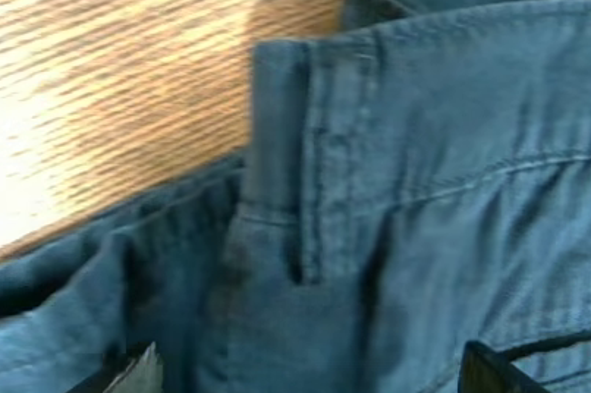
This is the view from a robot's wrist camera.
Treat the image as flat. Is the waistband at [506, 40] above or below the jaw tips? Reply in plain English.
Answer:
The waistband at [506, 40] appears above the jaw tips in the image.
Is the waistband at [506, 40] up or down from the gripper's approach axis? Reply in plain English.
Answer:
In the gripper's own frame, pointing straight at the waistband at [506, 40] requires the gripper to move up.
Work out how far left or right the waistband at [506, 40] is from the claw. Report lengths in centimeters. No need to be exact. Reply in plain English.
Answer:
The left/right displacement of the waistband at [506, 40] relative to the tool tip is 4 cm right.
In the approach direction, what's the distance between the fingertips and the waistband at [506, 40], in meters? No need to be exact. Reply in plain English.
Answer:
In the gripper's forward direction, the gap from the tips to the waistband at [506, 40] measures 0.04 m.
